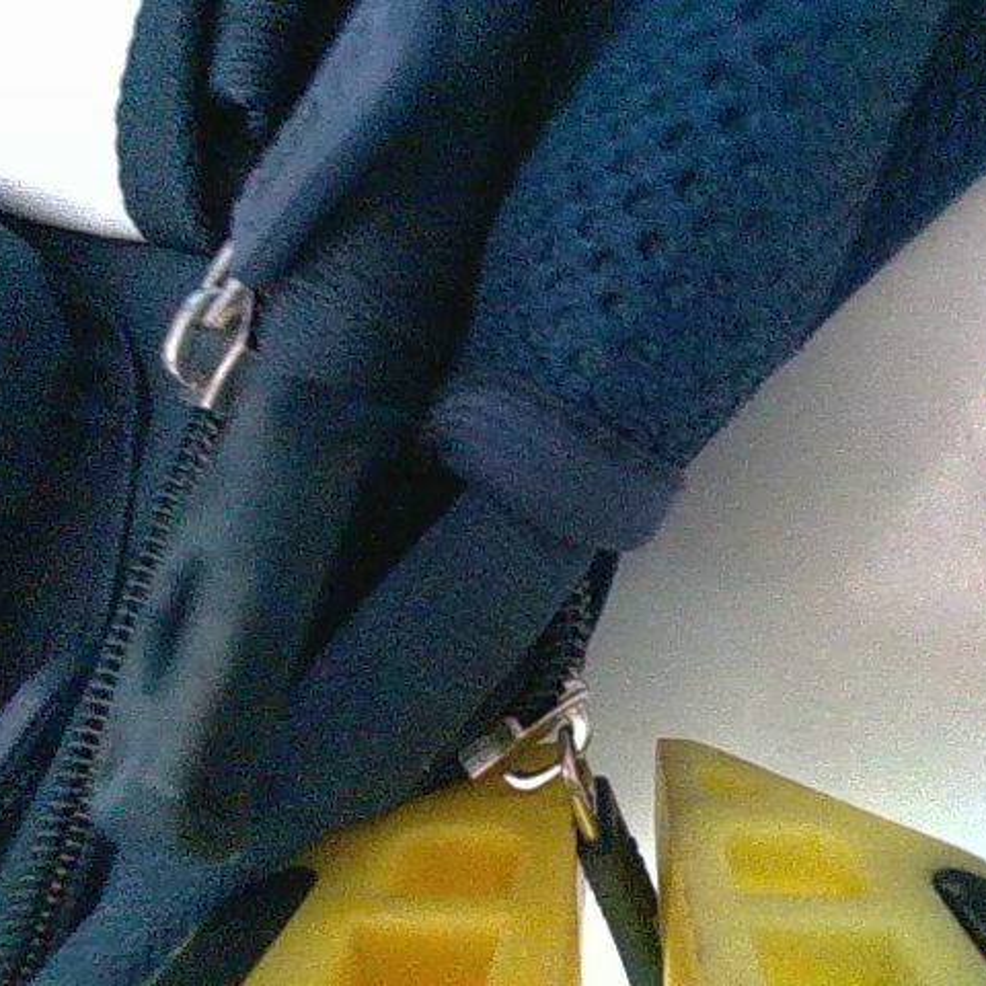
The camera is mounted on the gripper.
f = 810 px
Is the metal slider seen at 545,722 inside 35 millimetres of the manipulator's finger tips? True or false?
True
